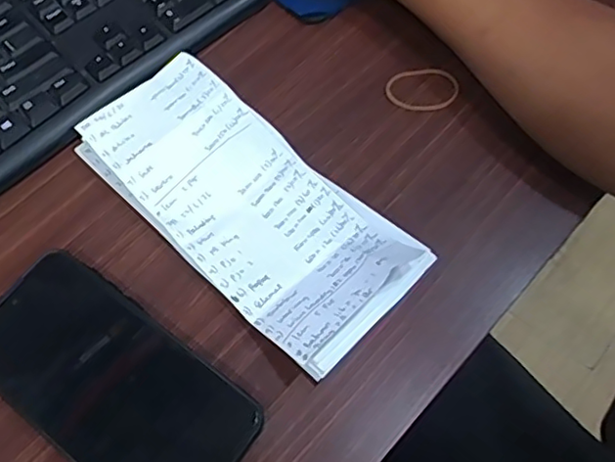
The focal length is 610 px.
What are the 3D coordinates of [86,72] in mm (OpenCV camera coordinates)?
(-149, -107, 408)

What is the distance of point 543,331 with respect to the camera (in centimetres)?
115.0

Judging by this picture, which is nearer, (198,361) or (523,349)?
(198,361)

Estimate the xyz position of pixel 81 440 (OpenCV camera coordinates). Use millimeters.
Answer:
(-116, 108, 310)

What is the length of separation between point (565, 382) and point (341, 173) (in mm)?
911

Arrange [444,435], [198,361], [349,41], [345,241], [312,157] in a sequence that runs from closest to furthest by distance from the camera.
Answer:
[198,361], [345,241], [312,157], [349,41], [444,435]

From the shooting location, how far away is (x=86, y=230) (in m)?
0.373

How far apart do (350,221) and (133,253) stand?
0.132 m

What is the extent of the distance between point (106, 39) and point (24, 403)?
0.810 ft

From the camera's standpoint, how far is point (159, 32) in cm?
42.4

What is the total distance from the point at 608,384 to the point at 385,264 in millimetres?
950

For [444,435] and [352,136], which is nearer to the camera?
[352,136]

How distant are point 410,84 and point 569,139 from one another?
109mm

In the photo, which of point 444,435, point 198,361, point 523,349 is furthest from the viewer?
point 523,349

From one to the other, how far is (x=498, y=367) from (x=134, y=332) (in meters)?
0.358

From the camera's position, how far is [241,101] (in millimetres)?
392

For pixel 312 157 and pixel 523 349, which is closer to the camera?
pixel 312 157

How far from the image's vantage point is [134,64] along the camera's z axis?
1.353 ft

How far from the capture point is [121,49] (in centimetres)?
41.7

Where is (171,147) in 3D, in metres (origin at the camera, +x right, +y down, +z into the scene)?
(-0.084, -0.052, 0.376)

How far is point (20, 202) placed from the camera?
1.238ft

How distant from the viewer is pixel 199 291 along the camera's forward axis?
35.9 cm

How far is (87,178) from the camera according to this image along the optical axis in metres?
0.385
